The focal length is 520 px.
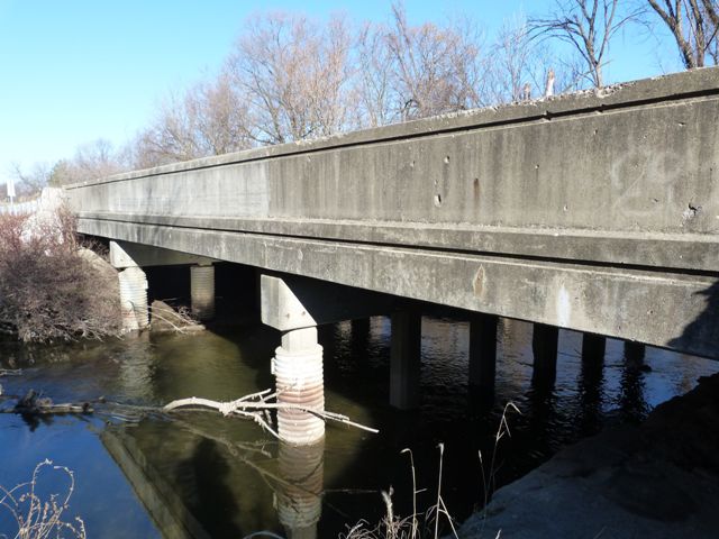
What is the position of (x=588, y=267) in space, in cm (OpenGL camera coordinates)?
(153, 1, -345)

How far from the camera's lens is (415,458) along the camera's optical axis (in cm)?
827

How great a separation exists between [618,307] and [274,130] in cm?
2620

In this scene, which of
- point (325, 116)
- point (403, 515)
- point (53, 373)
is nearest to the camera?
point (403, 515)

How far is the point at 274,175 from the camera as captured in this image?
7098 mm

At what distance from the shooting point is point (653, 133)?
124 inches

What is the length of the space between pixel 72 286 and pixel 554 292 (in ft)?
48.9

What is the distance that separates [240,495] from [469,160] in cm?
558

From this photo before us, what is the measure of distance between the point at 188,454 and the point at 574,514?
624 centimetres

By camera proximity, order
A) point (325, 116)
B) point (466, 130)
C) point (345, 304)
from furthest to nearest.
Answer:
1. point (325, 116)
2. point (345, 304)
3. point (466, 130)

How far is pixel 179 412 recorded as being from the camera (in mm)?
9844

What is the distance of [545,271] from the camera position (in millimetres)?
3656

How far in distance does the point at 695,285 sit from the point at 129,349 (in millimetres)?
14358

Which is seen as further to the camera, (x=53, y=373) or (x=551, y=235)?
(x=53, y=373)

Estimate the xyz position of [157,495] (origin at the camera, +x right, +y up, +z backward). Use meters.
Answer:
(-2.83, -3.18, -7.25)

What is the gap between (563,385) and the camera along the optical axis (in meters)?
11.9

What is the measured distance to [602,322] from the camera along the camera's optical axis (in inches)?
132

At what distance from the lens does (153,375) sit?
12.3m

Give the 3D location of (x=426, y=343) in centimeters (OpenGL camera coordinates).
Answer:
(202, -222, -1562)

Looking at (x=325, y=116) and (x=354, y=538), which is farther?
(x=325, y=116)

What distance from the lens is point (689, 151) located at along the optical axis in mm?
3008

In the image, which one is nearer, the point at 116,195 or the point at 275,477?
the point at 275,477

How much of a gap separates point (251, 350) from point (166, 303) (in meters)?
6.71
